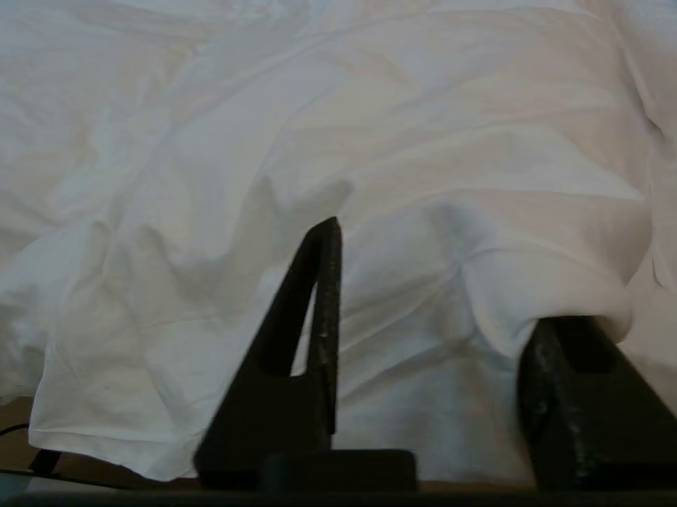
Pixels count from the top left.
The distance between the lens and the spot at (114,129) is 477mm.
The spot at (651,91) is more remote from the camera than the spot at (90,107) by 115mm.
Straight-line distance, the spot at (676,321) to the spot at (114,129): 588mm.
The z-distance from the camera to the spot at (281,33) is 614mm.
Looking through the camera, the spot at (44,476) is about 646mm away.
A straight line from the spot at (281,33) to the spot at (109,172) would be 306mm long.
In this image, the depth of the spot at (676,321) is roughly 409mm.
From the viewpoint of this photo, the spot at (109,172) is 449mm away.
